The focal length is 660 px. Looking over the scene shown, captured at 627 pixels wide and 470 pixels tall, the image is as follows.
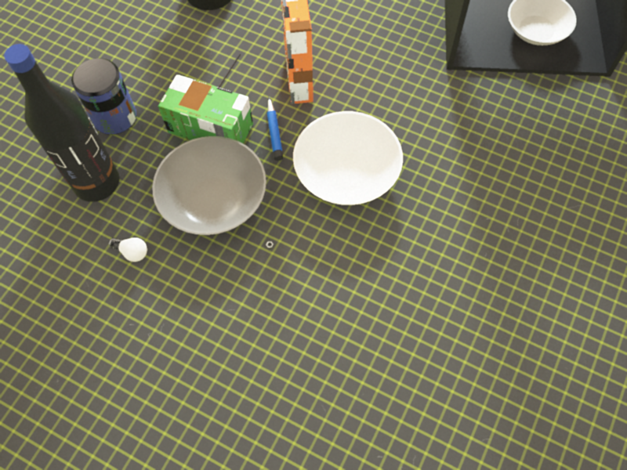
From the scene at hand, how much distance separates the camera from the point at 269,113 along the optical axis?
1.091 meters

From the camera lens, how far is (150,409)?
89.7 centimetres

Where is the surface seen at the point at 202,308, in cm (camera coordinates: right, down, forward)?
(-16.2, 10.7, 96.0)

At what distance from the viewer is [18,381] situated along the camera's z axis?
0.917 meters

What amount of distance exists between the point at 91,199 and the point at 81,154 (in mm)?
119

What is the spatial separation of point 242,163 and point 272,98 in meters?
0.152

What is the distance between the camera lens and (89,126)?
922 millimetres

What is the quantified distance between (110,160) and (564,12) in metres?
0.818

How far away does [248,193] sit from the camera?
3.377ft

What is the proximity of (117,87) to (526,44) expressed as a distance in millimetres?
699

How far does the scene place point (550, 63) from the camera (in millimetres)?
1134

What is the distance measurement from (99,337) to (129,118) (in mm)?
367

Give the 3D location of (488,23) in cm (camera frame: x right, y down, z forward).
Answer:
(31.4, -38.0, 117.6)

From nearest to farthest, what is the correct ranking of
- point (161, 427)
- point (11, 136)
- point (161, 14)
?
1. point (161, 427)
2. point (11, 136)
3. point (161, 14)

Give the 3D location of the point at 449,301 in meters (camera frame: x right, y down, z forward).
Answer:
(0.199, 0.098, 0.958)

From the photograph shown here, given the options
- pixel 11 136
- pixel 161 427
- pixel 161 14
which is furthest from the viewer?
pixel 161 14

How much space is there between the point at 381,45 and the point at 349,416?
0.653 m

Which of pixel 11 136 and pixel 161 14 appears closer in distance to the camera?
pixel 11 136

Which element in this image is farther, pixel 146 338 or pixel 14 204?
pixel 14 204

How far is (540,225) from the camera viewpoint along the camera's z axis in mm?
1009

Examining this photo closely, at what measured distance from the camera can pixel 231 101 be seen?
1.029 m

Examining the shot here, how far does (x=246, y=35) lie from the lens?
1184 millimetres
